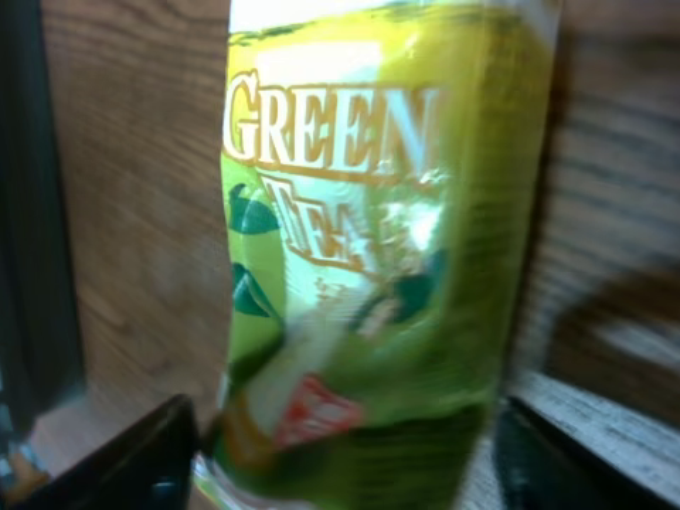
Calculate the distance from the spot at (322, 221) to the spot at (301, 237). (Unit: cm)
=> Roughly 0.6 cm
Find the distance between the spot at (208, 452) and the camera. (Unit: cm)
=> Roughly 9.1 cm
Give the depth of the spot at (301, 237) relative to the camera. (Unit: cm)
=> Roughly 8.3 cm
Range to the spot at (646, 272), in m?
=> Roughly 0.090 m
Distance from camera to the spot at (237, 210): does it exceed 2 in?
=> Yes
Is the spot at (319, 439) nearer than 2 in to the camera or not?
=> No
